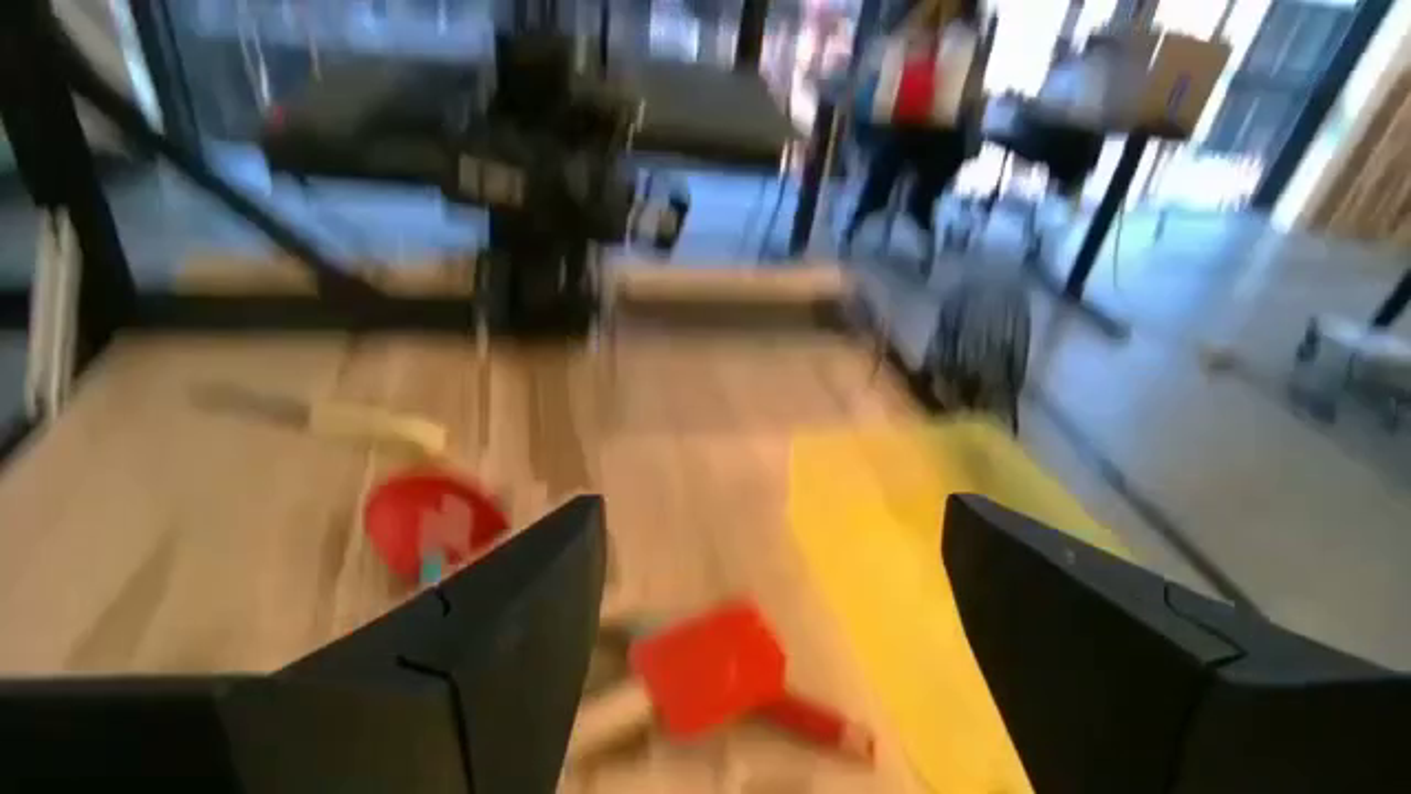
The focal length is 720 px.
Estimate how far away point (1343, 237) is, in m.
4.197
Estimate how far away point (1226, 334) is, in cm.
301.4
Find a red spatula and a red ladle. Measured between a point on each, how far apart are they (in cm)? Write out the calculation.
Red spatula: pixel (713, 667), depth: about 39.9 cm
Red ladle: pixel (435, 526), depth: about 46.4 cm
Gap in the image plane: about 19.4 cm
Depth gap = 46.4 - 39.9 = 6.5 cm
Straight-line distance = sqrt(gap in the image plane^2 + depth gap^2) = sqrt(19.4^2 + 6.5^2) = 20.5 cm
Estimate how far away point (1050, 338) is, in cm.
281.8
